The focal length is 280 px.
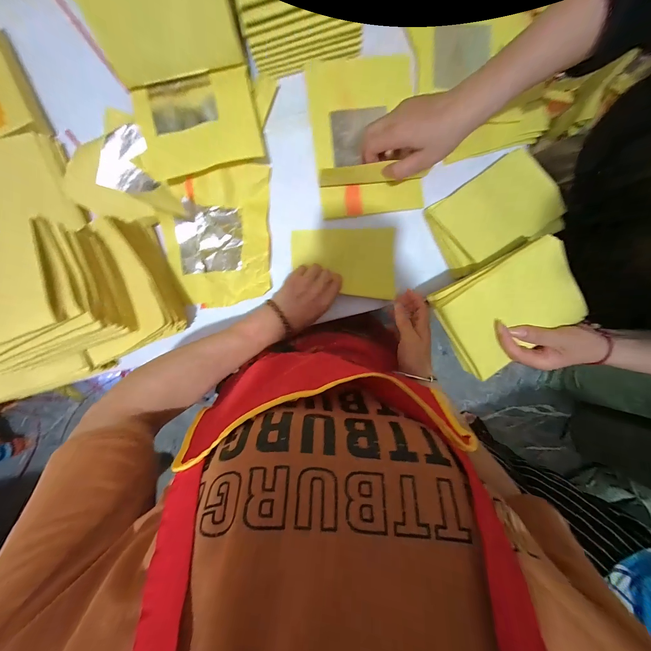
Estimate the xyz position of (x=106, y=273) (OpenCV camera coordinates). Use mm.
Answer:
(-267, -64, 343)

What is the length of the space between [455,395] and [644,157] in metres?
1.17

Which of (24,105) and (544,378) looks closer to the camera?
(24,105)

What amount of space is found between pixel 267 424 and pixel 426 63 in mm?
568

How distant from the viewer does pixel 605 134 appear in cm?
35.8

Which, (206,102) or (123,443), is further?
(206,102)

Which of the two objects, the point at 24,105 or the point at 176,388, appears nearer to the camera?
the point at 176,388

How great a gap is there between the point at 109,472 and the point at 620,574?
2.723 feet

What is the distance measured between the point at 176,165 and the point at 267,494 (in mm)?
471

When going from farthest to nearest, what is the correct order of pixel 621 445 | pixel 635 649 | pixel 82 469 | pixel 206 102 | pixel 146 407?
1. pixel 621 445
2. pixel 206 102
3. pixel 146 407
4. pixel 82 469
5. pixel 635 649

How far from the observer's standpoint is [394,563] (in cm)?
14.0

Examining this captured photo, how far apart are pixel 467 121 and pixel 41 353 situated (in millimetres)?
570

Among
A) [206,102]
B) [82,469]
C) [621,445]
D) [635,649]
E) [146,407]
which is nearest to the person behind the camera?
[635,649]

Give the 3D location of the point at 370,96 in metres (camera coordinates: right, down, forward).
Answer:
(0.070, -0.357, 0.440)

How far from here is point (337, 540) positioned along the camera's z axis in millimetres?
146

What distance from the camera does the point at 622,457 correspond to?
4.312 ft

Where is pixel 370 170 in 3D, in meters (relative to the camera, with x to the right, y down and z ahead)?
(0.063, -0.216, 0.393)

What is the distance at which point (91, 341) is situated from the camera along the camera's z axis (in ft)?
1.14

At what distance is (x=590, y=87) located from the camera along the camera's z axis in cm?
81.8

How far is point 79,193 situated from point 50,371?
274mm

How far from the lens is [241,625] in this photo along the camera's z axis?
11.9 centimetres

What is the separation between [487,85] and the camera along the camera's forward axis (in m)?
0.32

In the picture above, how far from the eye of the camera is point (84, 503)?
0.616ft
